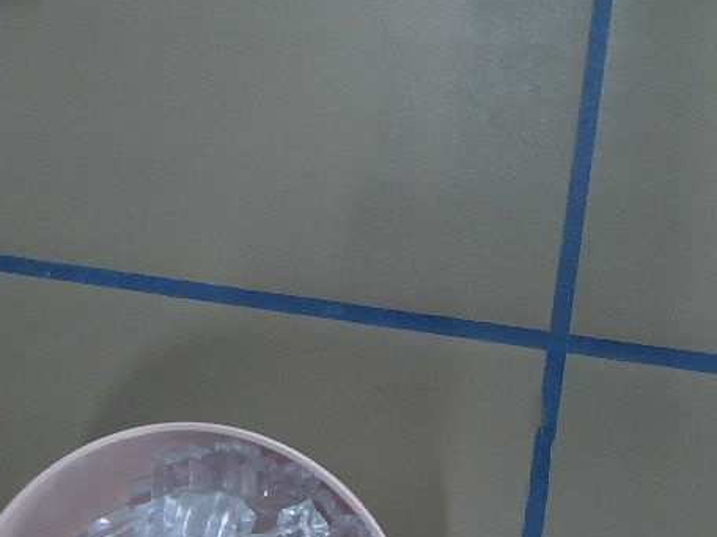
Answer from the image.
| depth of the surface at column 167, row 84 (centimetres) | 44 |
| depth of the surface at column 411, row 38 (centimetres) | 42 |
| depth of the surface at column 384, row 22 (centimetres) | 42 |
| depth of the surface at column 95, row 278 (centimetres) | 43 |
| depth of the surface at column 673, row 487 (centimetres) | 36 |
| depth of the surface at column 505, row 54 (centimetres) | 41 |
